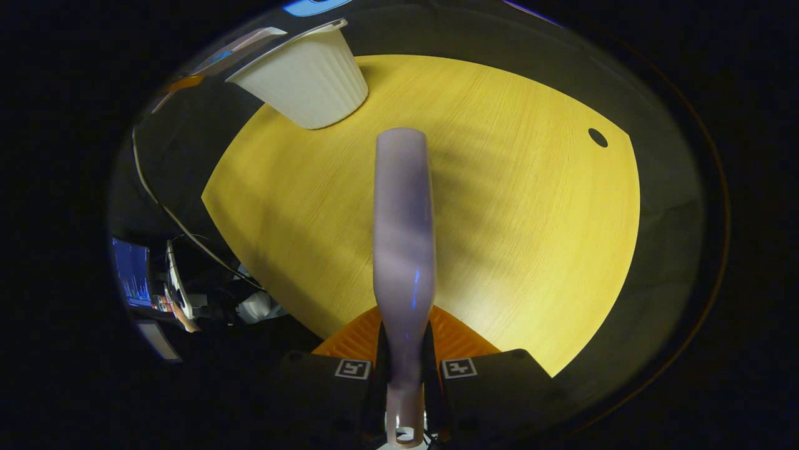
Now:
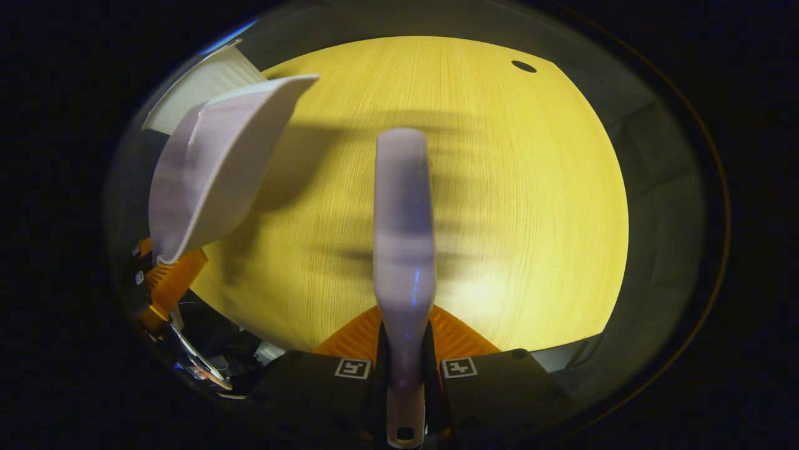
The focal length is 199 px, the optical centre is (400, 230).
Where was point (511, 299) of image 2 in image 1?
[485, 322]
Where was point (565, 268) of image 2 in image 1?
[541, 315]
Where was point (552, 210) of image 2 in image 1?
[549, 265]
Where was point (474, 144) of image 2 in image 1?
[508, 193]
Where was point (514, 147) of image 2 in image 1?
[541, 204]
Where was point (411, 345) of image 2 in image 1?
on the gripper
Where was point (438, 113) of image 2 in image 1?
[491, 157]
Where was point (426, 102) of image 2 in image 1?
[485, 144]
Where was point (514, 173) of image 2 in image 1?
[530, 226]
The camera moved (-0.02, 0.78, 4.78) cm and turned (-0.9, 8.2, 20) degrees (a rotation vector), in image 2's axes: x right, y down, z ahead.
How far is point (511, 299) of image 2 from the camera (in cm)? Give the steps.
In image 1: (485, 322)
Lens distortion: too large to triangulate
Depth: about 15.0 cm
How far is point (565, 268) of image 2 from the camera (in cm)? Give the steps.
In image 1: (541, 315)
Lens distortion: too large to triangulate
Depth: about 14.6 cm
